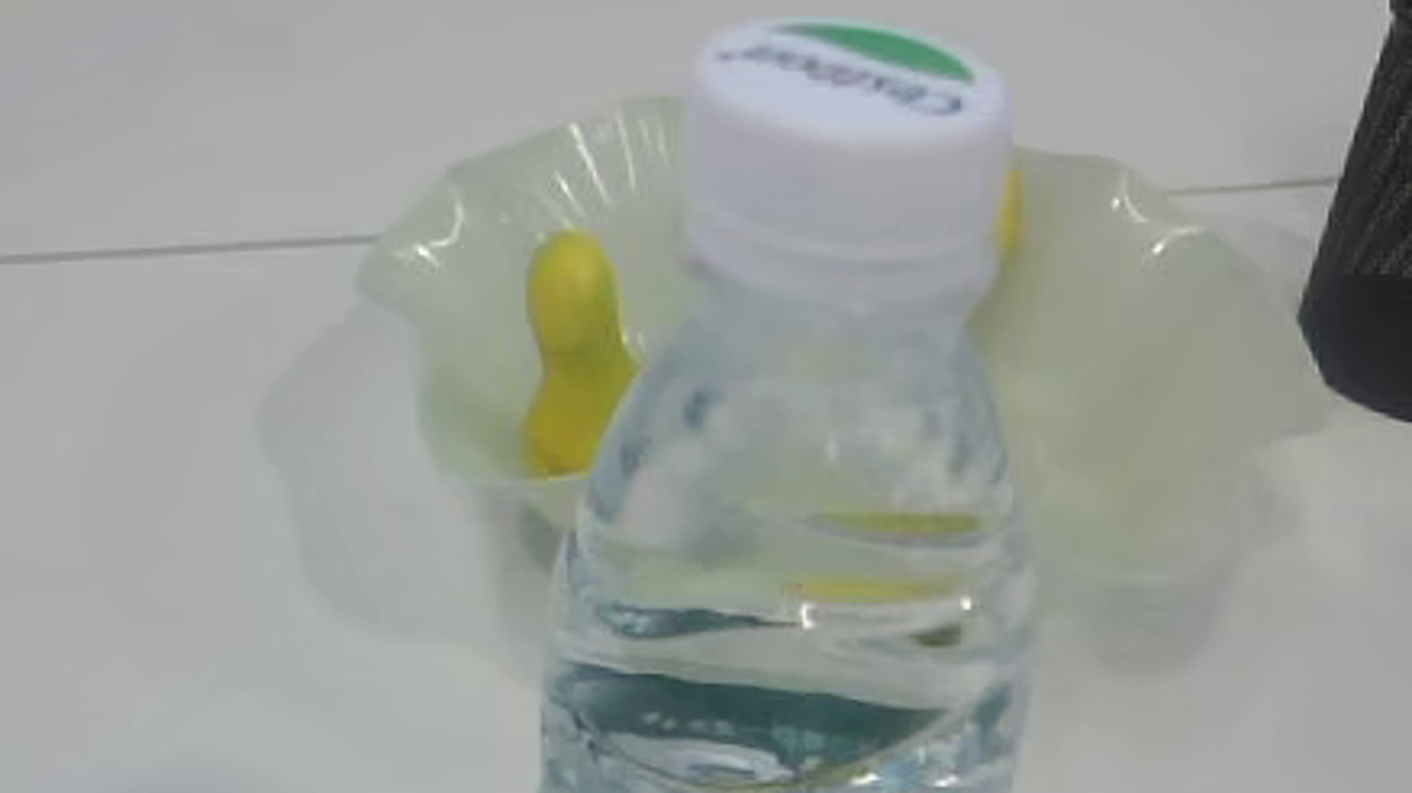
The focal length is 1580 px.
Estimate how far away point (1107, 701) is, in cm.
34.8
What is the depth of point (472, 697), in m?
0.33
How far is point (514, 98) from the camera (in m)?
0.56
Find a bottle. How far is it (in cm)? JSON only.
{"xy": [788, 607], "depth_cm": 16.3}
